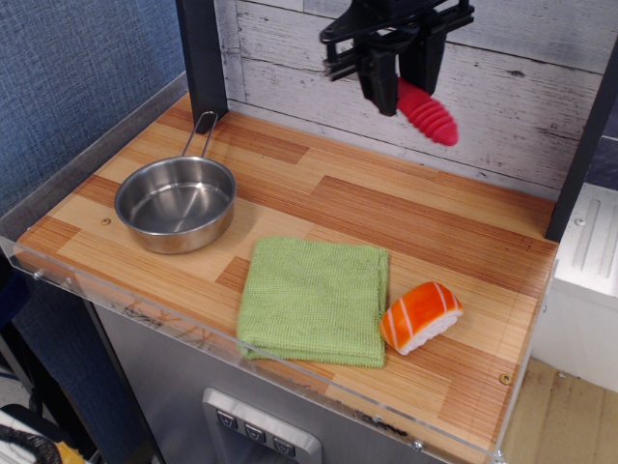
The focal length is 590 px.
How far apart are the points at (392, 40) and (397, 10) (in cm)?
2.5
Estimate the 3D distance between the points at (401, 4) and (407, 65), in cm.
6.4
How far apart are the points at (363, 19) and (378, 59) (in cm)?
2.4
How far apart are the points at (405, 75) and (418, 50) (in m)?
0.031
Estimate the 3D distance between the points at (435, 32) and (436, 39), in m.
0.005
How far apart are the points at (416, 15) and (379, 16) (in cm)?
2.1
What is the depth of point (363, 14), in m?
0.339
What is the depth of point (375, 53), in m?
0.339
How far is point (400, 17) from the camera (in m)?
0.331
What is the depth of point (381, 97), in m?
0.363
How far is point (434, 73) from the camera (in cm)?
37.1
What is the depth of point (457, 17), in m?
0.360
